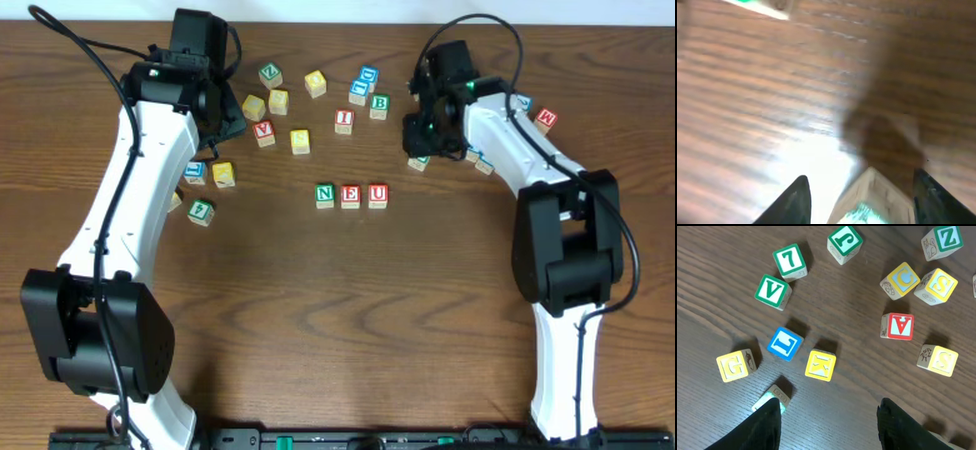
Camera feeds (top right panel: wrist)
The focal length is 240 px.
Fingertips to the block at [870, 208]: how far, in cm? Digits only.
0.9

